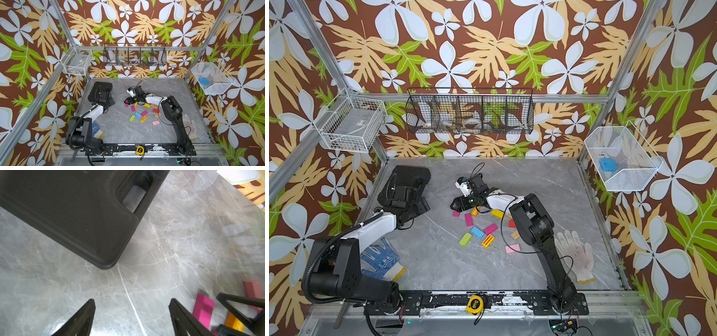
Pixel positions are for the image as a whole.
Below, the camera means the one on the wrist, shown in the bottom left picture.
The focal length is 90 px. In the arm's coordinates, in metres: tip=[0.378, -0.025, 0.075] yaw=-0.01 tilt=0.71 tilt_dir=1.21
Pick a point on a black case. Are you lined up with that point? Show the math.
Black case: pixel (71, 212)
Spot straight below the gripper: (121, 292)
Offset right in the image ≈ -0.062 m
Offset up in the image ≈ 0.083 m
Image right, in the arm's axes = (cos(yaw), sin(yaw)) = (cos(-0.01), sin(-0.01)) = (1.000, -0.010)
Image up, in the arm's axes = (-sin(yaw), cos(yaw)) = (0.010, 1.000)
Move = offset right × image right + offset up × image up = -0.062 × (1.000, -0.010) + 0.083 × (0.010, 1.000) = (-0.061, 0.084) m
Goal = tip + move = (0.378, -0.025) + (-0.061, 0.084) = (0.317, 0.059) m
Length of the move = √((-0.061)² + 0.084²) = 0.104 m
Lined up (within 0.02 m)? 0.104 ≥ 0.02, so no
